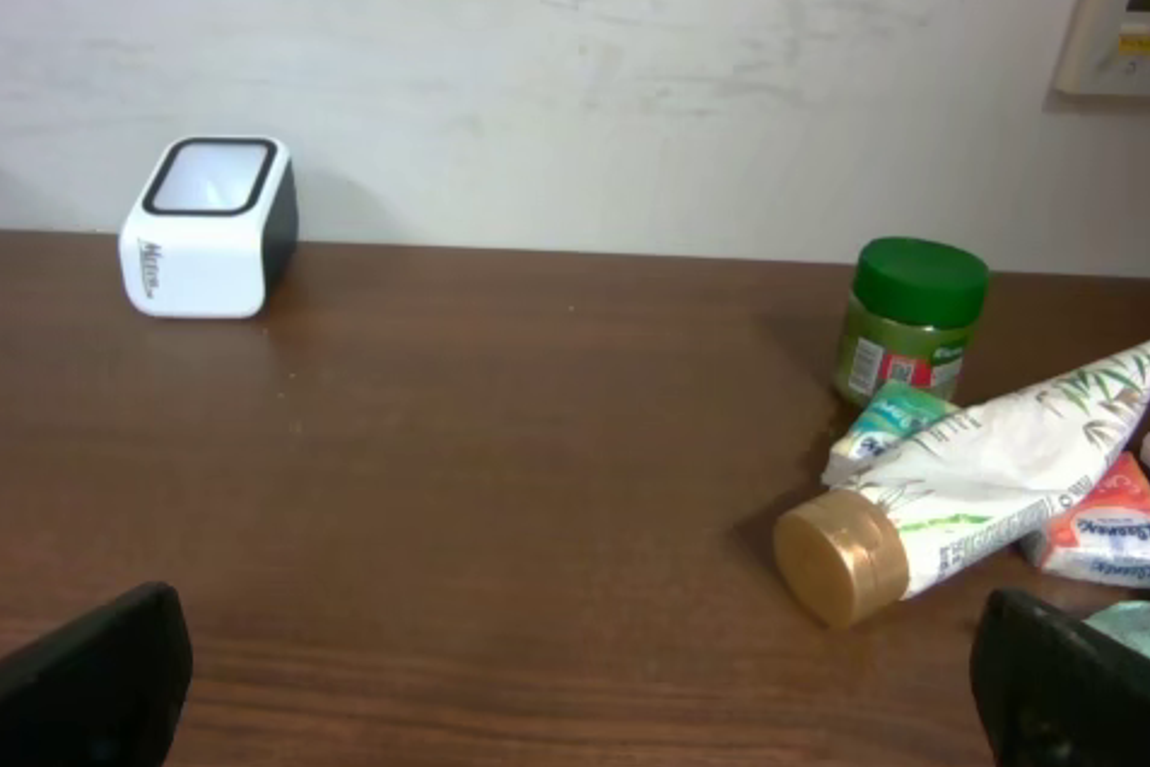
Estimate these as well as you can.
To carry something from the packet at column 1112, row 541 over to the green-lidded jar at column 919, row 285, which direction in the camera image does the arm travel, right or left? -> left
The arm sets a ruler down so it separates the packet at column 1112, row 541 from the green-lidded jar at column 919, row 285. Which side of the ruler is the green-lidded jar at column 919, row 285 on in the image, right or left? -> left
In pixel coordinates where y counts downward from the top row, which of the gold cap at column 845, row 565 or the green-lidded jar at column 919, row 285 has the larger y value? -> the gold cap
Bucketing x into two bins where bin 0 is the right half, which does the gold cap at column 845, row 565 fall in, column 1 or column 0? -> column 0
